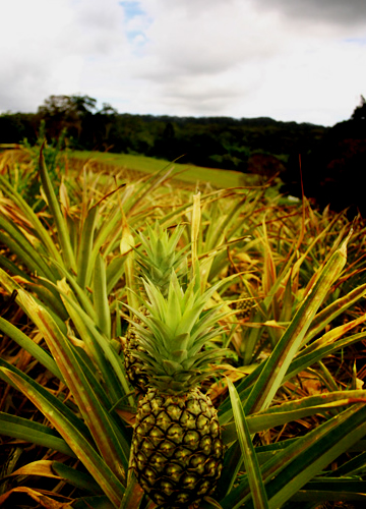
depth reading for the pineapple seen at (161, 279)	81 cm
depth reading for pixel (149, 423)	58 cm
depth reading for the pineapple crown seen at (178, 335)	56 cm
